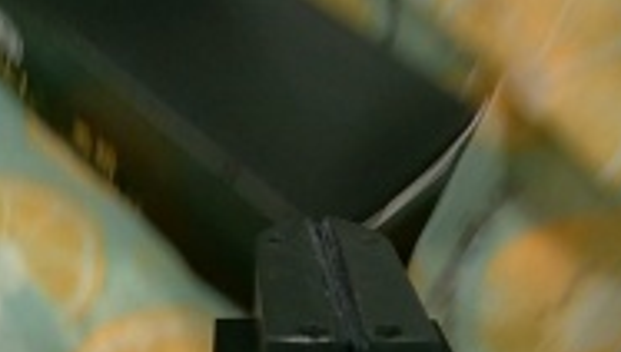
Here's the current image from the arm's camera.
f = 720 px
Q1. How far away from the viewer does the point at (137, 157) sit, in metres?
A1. Its depth is about 0.143 metres.

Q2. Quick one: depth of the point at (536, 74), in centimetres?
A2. 14.1 centimetres.

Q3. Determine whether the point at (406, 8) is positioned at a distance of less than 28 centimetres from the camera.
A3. Yes

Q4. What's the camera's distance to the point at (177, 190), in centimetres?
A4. Roughly 14.0 centimetres from the viewpoint.

